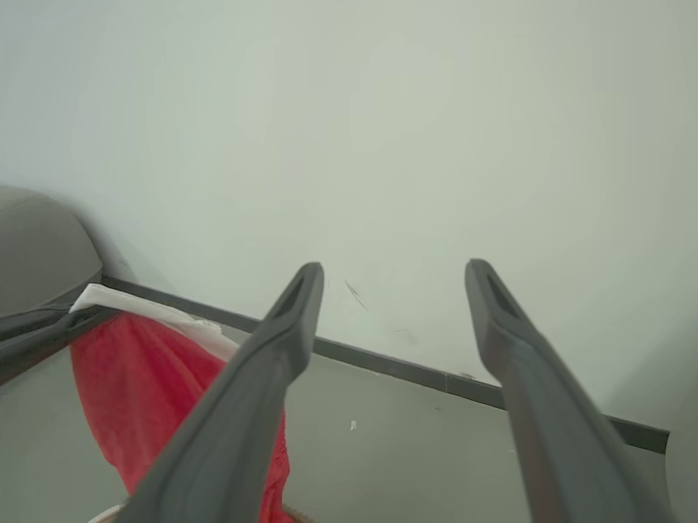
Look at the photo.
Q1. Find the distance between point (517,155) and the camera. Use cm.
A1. 34.5 centimetres.

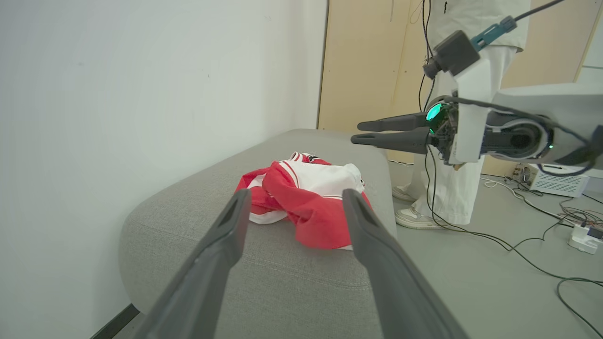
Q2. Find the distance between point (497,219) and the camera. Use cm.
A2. 115.8 centimetres.

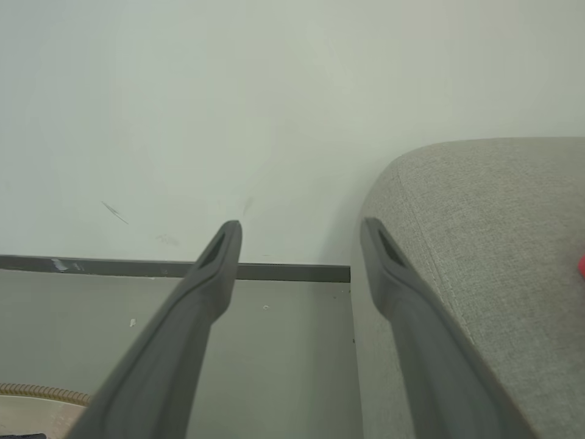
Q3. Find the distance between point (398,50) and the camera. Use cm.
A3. 33.1 centimetres.

